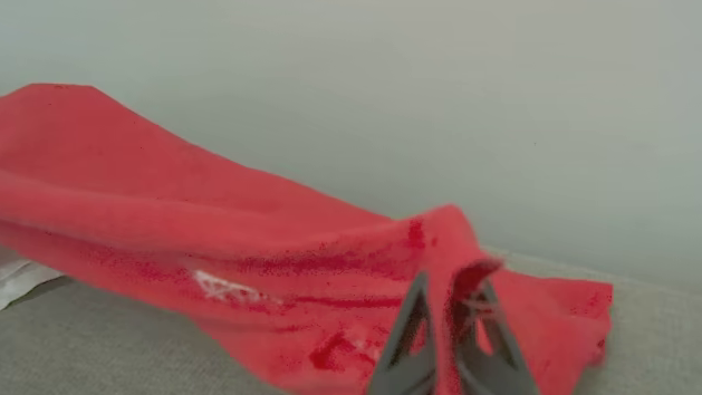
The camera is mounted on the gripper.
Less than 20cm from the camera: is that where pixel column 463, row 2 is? no
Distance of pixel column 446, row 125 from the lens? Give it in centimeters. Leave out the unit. 44.4
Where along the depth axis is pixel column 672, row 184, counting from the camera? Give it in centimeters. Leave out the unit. 38.7
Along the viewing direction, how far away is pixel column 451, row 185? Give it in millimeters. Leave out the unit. 479
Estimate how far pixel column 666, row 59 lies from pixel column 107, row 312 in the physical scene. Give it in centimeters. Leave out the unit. 35.7
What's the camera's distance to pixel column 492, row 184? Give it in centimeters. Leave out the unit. 45.8
